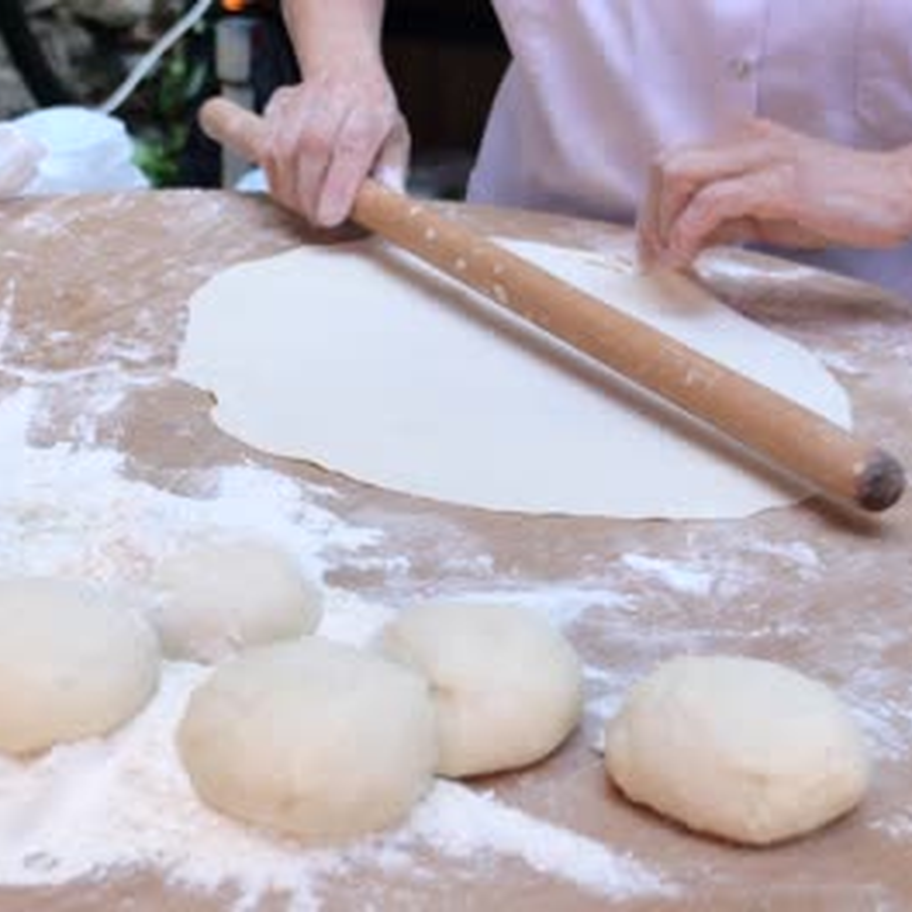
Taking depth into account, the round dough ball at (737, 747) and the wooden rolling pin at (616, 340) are 0.36m apart.
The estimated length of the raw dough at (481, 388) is 0.37m.
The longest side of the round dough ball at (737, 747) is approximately 0.11m.
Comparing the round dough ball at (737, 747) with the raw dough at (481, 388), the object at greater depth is the raw dough.
